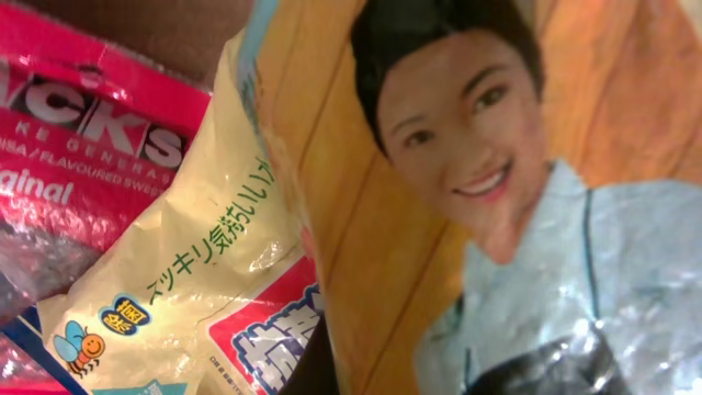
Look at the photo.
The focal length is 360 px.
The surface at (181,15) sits 16 centimetres from the camera.
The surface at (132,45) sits 15 centimetres from the camera.
